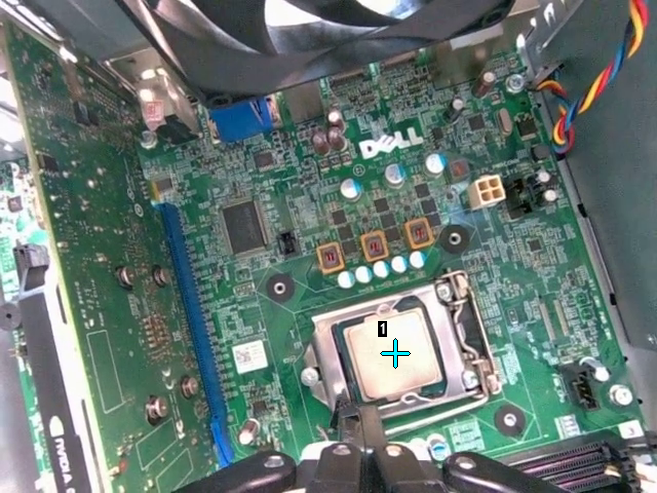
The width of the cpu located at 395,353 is 32 mm.
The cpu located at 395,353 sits 161 mm from the camera.
